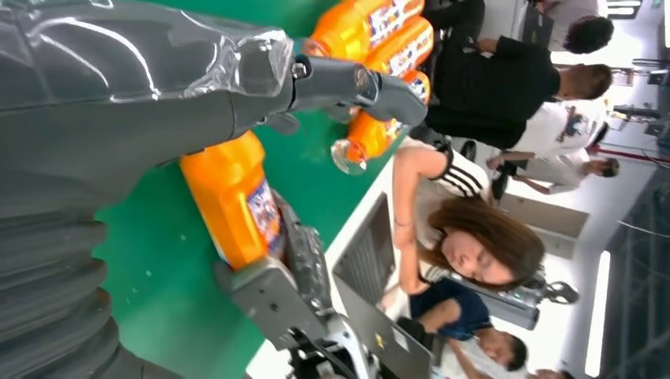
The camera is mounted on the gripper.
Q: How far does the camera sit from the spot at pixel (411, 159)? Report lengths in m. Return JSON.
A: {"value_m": 0.744}
